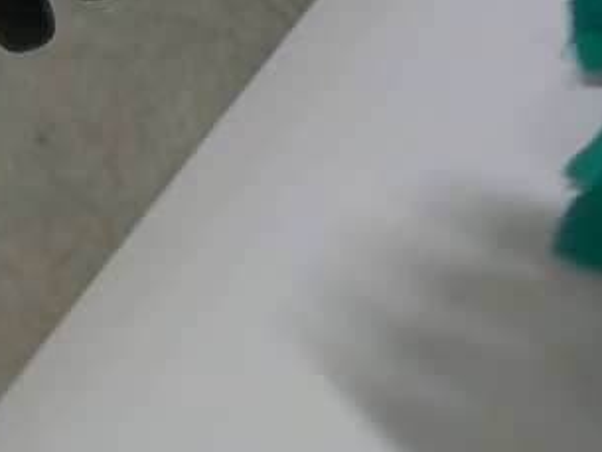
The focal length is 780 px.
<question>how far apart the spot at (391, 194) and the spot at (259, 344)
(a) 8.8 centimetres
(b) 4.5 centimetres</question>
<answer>(a) 8.8 centimetres</answer>
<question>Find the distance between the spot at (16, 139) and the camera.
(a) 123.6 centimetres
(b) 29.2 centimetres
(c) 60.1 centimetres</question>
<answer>(c) 60.1 centimetres</answer>
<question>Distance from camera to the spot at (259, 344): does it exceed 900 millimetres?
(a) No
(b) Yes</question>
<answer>(a) No</answer>
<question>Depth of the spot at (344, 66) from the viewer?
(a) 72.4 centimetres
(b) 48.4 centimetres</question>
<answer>(b) 48.4 centimetres</answer>
